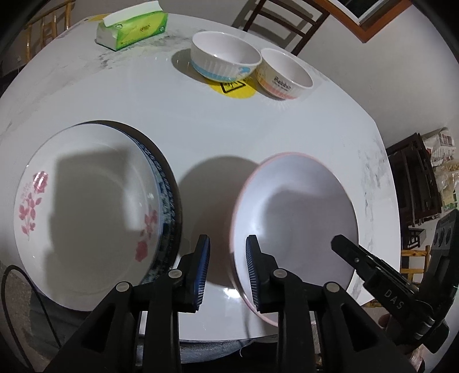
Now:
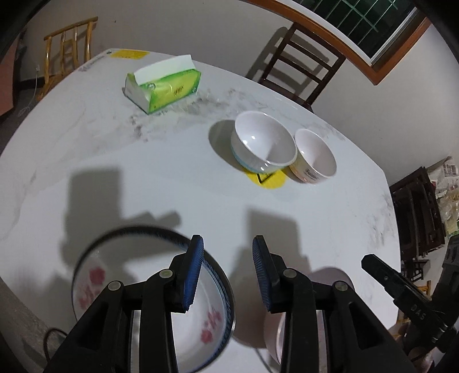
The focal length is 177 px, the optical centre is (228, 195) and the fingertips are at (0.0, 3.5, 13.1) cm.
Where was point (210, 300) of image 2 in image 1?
[148, 199]
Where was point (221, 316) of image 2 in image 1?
[157, 217]
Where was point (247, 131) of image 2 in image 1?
[206, 45]
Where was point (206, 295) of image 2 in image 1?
[146, 194]
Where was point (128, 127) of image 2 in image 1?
[95, 62]
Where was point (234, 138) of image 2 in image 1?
[192, 49]
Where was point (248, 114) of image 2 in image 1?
[208, 33]
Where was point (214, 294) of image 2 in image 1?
[152, 193]
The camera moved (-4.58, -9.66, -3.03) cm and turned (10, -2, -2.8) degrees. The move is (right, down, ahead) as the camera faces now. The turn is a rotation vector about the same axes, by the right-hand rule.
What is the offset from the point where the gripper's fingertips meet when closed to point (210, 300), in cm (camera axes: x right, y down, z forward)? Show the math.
Same point in image 1: (148, 199)
Lens distortion: too large to triangulate
Estimated depth: about 17.6 cm
Right of the camera: about -2.0 cm
Down from the camera: about 12.1 cm
Offset = (right, down, depth) - fingertips = (-2.0, 12.1, 17.6) - (0.0, 3.5, 13.1) = (-2.0, 8.6, 4.5) cm
Would the fingertips close on that exact spot? no
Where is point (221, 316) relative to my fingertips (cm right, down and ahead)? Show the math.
Same point in image 1: (157, 217)
Lens distortion: too large to triangulate
Estimated depth: about 16.3 cm
Right of the camera: about -0.8 cm
Down from the camera: about 13.4 cm
Offset = (right, down, depth) - fingertips = (-0.8, 13.4, 16.3) - (0.0, 3.5, 13.1) = (-0.8, 9.9, 3.2) cm
Would the fingertips close on that exact spot? no
